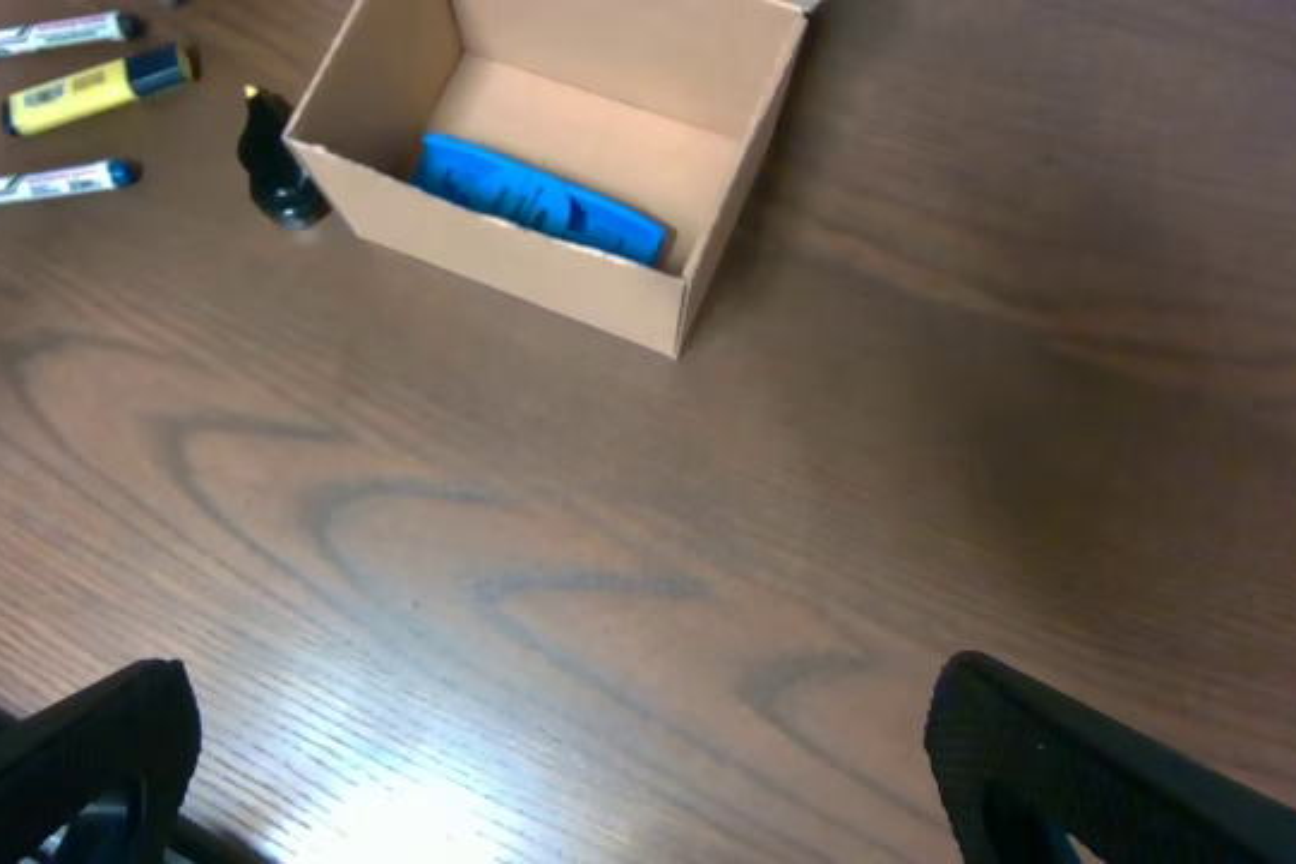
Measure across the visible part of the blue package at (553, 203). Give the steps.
True size ~ 14.3 cm
Endpoints: (422, 160), (666, 241)
Apparent size = sqrt((666 - 422)**2 + (241 - 160)**2) = 257 px
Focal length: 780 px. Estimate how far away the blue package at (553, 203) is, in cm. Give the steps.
Depth = focal length * true size / apparent size = 780 * 14.3 / 257 = 43.4 cm
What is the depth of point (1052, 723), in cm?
7.3
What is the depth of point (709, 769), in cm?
35.7
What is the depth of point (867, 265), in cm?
40.4
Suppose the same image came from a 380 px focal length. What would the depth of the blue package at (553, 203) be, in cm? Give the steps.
Depth = focal length * true size / apparent size = 380 * 14.3 / 257 = 21.1 cm
